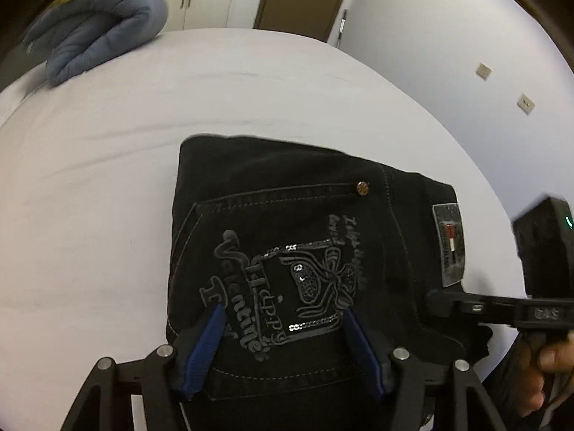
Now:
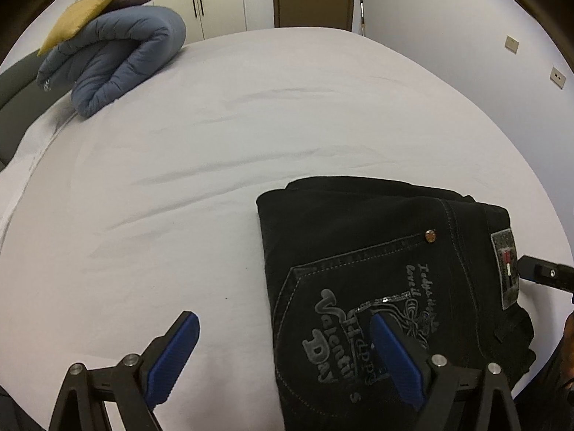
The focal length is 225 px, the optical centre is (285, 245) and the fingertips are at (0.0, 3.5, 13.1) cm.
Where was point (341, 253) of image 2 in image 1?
[253, 189]
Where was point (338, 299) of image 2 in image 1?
[242, 242]
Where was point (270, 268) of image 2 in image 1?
[176, 209]
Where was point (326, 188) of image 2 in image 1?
[249, 138]
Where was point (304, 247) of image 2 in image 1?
[215, 184]
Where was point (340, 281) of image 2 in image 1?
[247, 223]
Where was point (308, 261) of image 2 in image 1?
[214, 196]
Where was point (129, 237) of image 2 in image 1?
[58, 186]
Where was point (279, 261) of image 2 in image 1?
[184, 199]
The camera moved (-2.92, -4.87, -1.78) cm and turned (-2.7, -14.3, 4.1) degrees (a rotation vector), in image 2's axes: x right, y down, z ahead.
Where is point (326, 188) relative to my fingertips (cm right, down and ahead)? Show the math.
In image 1: (249, 138)
Lens distortion: too large to triangulate
Depth by eye ≈ 21.9 cm
Right of the camera ≈ 4.1 cm
Down from the camera ≈ -5.7 cm
Offset = (right, down, depth) - fingertips = (4.1, -5.7, 21.9) - (0.0, 3.5, 13.1) = (4.1, -9.2, 8.8) cm
Between the fingers? no
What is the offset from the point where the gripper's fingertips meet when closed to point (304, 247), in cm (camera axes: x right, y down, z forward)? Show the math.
In image 1: (215, 184)
Lens distortion: small
With the camera's turn undone = (215, 184) rotated by (2.7, 14.3, -4.1) degrees = (268, 179)
Disparity in y = 179 - 247 = -68 px
Pixels from centre = 179 - 245 = -66 px
Depth = (focal length · move down - pixels from centre · move ahead) / disparity = (225 · (-4.87) - (-66) · (-1.78)) / (-68) = (-1095.75 - 117.48) / (-68) = -1213.23 / (-68) = 17.8 cm
Right of the camera = (x - centre x) · depth / focal length = (304 - 285) · 17.8 / 225 = 1.5 cm
Down from the camera = (y - centre y) · depth / focal length = (247 - 245) · 17.8 / 225 = 0.2 cm
Offset = (right, down, depth) - fingertips = (1.5, 0.2, 17.8) - (0.0, 3.5, 13.1) = (1.5, -3.3, 4.7) cm
Between the fingers? no
